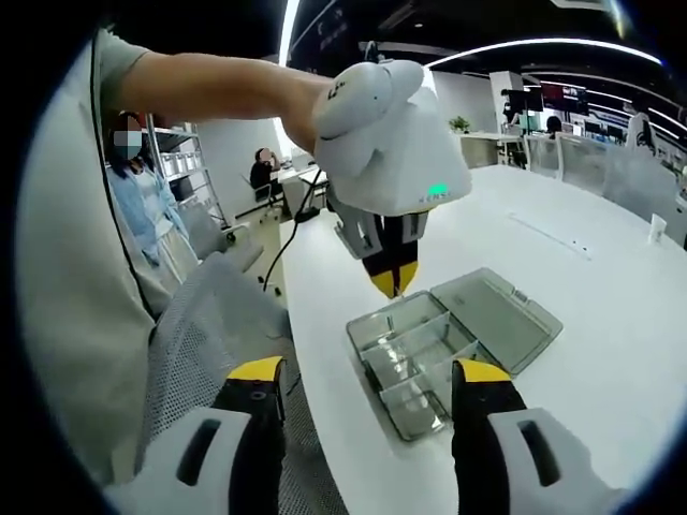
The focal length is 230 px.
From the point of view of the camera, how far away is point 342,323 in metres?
0.34

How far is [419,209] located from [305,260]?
1.502ft

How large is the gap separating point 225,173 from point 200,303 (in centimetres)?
431.4

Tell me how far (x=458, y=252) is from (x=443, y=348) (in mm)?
228

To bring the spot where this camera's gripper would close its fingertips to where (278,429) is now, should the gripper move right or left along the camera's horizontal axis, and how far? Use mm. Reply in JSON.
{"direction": "left", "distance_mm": 44}

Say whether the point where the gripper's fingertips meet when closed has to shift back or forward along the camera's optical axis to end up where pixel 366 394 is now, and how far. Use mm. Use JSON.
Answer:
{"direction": "forward", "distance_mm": 103}

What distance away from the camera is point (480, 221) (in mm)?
517

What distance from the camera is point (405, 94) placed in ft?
0.23

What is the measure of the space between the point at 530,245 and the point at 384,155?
0.47m

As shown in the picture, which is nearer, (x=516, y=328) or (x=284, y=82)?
(x=284, y=82)

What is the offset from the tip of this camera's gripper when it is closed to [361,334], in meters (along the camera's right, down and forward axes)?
(-0.012, 0.038, 0.153)

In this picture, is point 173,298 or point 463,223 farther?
point 463,223

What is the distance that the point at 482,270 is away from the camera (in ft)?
1.06

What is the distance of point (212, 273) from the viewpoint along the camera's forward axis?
280 mm

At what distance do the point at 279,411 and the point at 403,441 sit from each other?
0.17 metres

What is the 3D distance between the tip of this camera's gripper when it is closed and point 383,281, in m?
0.09

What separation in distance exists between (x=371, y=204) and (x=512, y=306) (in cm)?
28.0

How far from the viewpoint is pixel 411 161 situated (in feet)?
0.29

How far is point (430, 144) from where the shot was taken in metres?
0.09

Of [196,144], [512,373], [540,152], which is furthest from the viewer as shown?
[196,144]

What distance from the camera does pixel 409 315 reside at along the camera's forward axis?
298mm

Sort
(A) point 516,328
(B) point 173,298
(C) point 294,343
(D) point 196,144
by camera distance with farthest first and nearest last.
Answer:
(D) point 196,144 > (C) point 294,343 > (A) point 516,328 > (B) point 173,298

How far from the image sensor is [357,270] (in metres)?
0.45

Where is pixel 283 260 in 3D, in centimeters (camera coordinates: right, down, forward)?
(-19.7, -0.3, 55.4)

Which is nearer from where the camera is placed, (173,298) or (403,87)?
(403,87)

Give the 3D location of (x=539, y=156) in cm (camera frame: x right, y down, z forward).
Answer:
(158.8, -94.3, 139.3)

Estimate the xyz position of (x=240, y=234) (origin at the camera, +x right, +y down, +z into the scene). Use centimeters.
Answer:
(-195.5, -43.9, 328.9)
